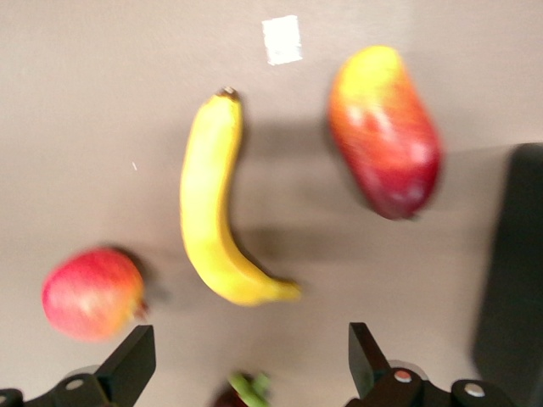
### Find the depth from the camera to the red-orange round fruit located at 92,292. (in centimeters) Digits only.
26.6

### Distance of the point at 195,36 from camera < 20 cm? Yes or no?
no

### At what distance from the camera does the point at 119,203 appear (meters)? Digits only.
0.299

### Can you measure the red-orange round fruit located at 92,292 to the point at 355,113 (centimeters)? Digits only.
24.4

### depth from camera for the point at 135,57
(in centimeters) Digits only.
25.2

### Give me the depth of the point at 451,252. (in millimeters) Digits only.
286

